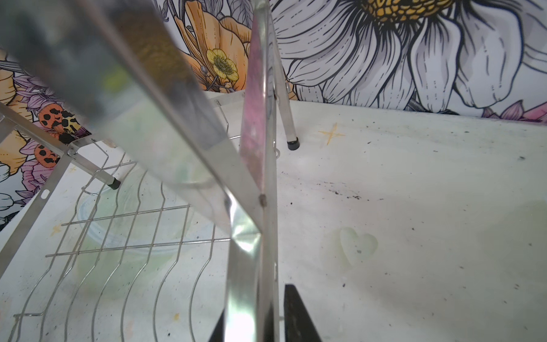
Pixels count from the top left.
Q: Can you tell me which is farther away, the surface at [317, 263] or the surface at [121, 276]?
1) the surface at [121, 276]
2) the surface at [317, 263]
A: 1
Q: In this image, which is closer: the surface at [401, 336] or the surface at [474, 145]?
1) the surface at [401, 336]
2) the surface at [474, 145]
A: 1
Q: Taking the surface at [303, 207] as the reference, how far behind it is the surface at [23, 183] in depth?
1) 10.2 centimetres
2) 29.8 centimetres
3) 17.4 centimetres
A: 3
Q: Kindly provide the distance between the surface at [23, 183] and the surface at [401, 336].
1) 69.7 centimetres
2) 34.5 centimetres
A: 1
